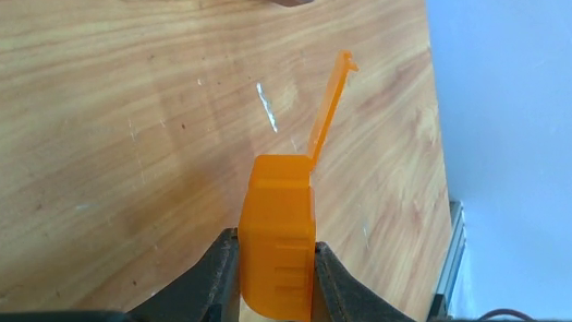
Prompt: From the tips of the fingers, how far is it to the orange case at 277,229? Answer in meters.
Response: ~0.028 m.

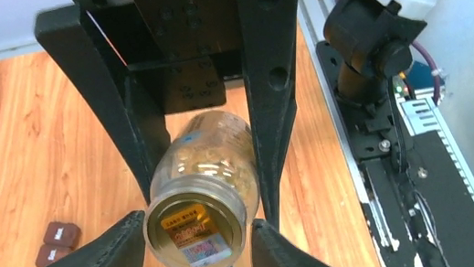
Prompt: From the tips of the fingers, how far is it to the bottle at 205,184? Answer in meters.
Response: ~0.024 m.

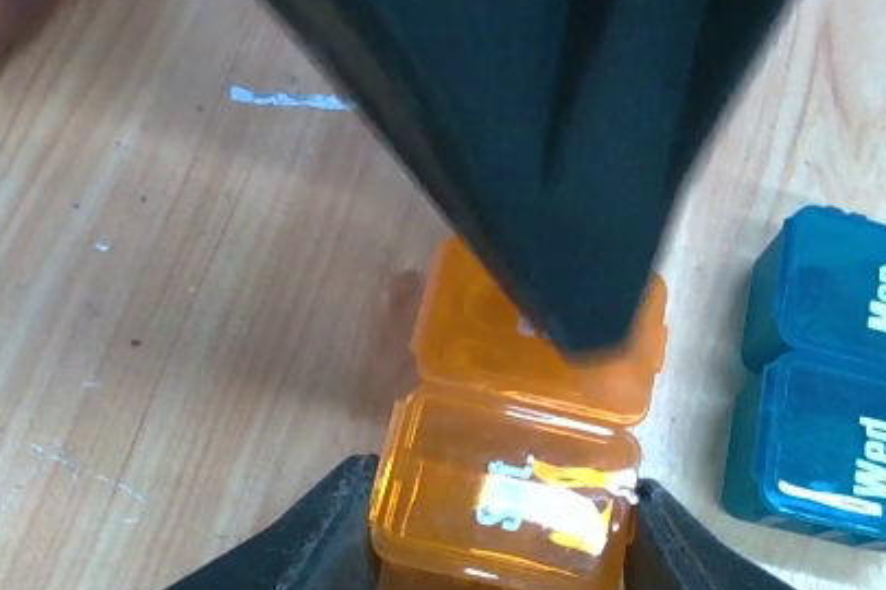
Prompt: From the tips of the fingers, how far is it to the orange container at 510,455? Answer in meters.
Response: ~0.019 m.

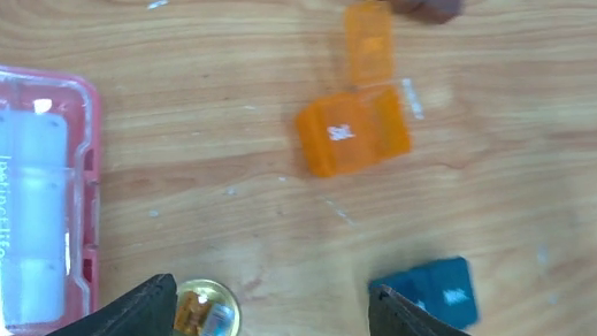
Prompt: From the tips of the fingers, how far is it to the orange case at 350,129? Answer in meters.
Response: ~0.115 m.

